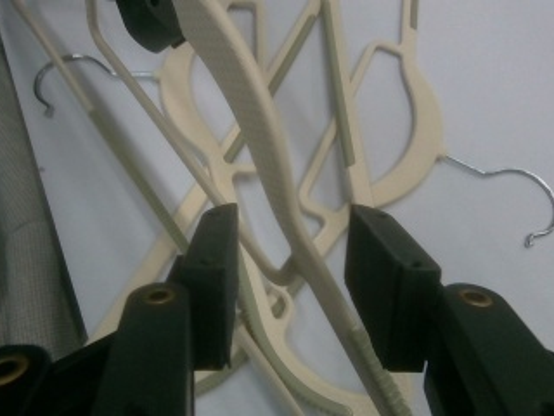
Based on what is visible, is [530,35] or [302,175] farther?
[530,35]

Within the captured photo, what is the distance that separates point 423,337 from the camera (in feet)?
0.254

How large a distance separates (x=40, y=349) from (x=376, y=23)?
0.311 m

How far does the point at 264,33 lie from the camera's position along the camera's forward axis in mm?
277

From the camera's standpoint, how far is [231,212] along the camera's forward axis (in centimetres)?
10.9

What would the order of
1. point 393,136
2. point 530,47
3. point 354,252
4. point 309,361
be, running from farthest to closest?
point 530,47 → point 393,136 → point 309,361 → point 354,252

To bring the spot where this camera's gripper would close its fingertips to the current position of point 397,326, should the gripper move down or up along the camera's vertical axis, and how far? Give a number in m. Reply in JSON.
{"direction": "down", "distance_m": 0.018}

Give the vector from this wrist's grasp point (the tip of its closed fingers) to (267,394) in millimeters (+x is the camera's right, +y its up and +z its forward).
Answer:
(-8, -83, 67)

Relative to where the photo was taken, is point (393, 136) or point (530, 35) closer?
point (393, 136)

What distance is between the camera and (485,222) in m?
0.233

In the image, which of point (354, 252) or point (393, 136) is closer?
point (354, 252)

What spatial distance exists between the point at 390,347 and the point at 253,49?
24.3 cm

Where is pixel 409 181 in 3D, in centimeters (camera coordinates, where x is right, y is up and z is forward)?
(8.1, 1.7, 23.5)

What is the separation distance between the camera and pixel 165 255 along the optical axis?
20.0cm

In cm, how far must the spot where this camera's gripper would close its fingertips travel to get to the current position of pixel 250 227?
10.3

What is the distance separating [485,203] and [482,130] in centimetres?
5.6

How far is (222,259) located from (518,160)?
9.85 inches

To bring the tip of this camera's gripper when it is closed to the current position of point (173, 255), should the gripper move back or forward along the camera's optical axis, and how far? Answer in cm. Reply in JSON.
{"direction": "forward", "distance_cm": 8.8}

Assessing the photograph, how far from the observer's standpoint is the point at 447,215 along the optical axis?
9.12 inches

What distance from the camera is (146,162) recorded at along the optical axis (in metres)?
0.224

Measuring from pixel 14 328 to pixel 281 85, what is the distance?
233mm

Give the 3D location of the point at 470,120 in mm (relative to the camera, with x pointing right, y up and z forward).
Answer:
(133, 60, 265)

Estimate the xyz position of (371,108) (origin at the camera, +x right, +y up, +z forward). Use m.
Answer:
(0.064, 0.068, 0.260)

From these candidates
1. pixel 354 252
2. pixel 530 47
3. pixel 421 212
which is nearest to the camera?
pixel 354 252

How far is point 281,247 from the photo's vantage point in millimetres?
211

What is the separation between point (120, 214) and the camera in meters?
0.210

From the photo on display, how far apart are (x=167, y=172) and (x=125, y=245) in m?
0.049
